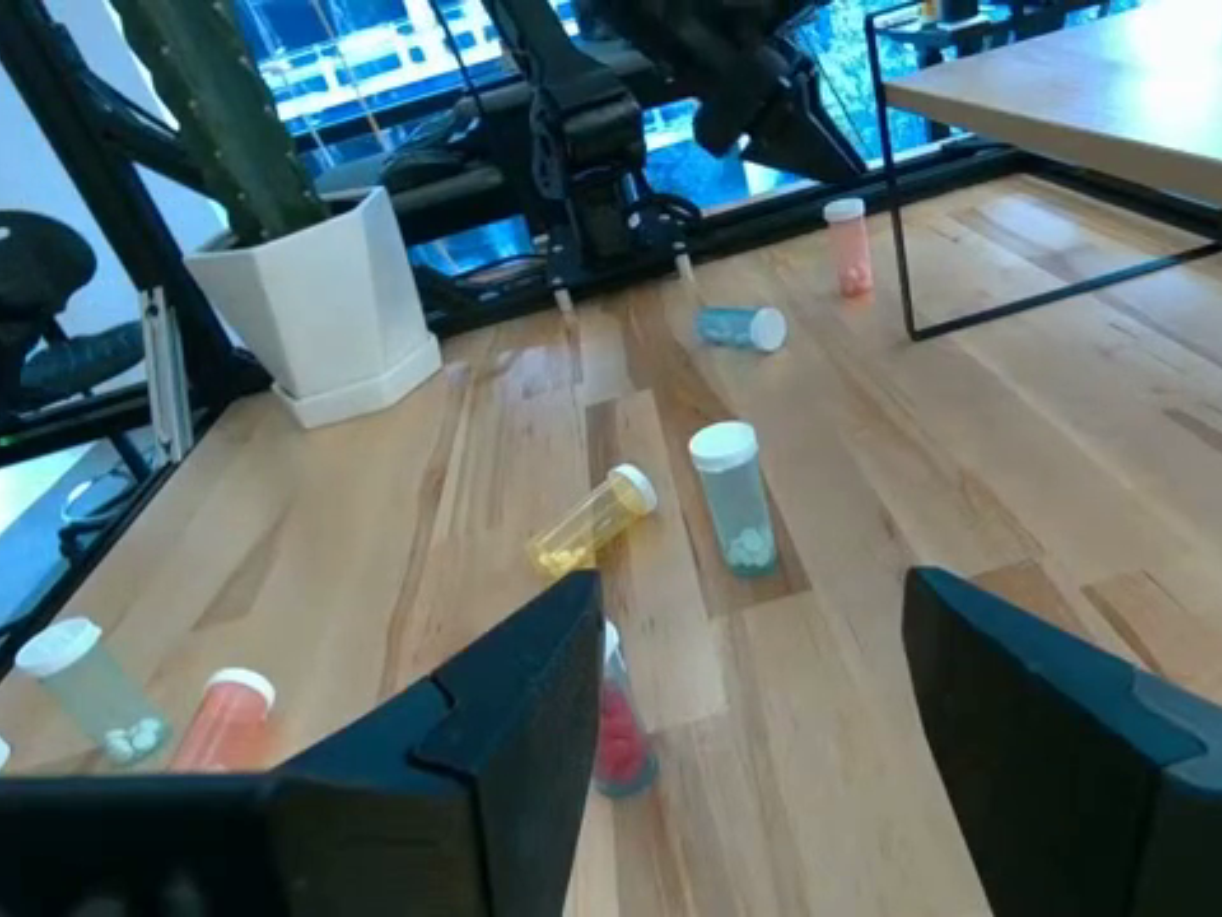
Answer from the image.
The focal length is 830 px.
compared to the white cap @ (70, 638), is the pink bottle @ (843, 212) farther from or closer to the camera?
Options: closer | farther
farther
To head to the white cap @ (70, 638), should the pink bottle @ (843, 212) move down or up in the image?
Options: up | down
down
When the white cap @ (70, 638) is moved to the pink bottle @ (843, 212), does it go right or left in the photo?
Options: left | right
right
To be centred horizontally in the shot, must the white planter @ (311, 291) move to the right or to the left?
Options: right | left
right
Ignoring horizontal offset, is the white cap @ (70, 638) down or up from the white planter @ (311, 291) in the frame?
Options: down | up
down
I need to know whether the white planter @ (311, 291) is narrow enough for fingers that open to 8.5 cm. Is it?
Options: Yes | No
No
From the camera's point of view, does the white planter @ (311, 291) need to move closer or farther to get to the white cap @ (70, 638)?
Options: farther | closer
closer
